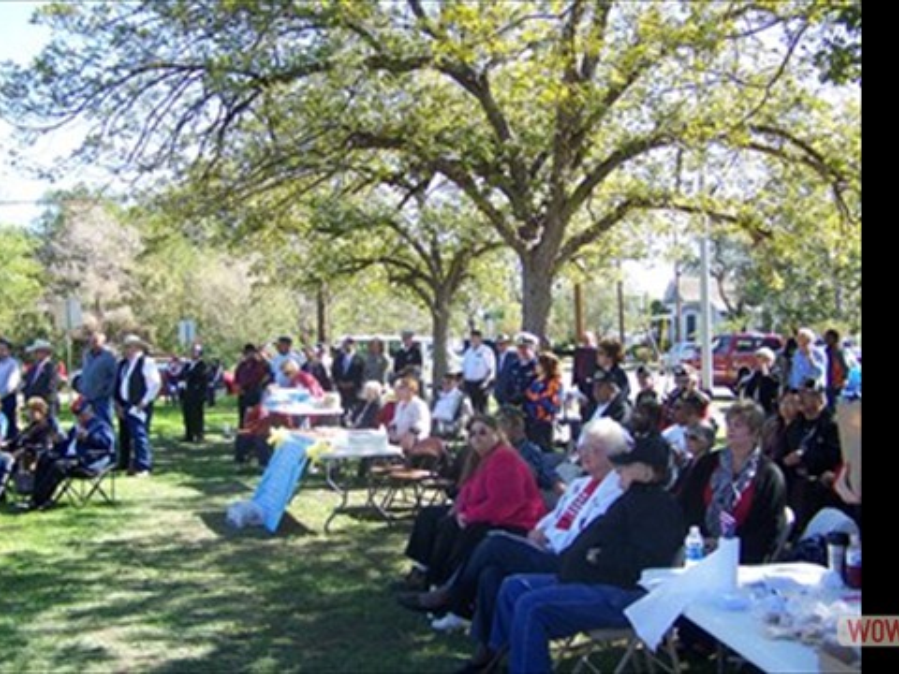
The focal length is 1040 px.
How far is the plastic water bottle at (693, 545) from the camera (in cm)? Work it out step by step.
Edges: (694, 526), (694, 562)
True size ≈ 16.0 cm
Size in pixels = 562 - 526 = 36 px
Depth = focal length · true size / size in pixels = 1040 · 16.0 / 36 = 462.2 cm
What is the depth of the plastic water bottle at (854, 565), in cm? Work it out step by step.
Edges: (854, 536), (853, 588)
True size ≈ 18.6 cm
Size in pixels = √((854 - 853)² + (588 - 536)²) = 52 px
Depth = focal length · true size / size in pixels = 1040 · 18.6 / 52 = 372.0 cm
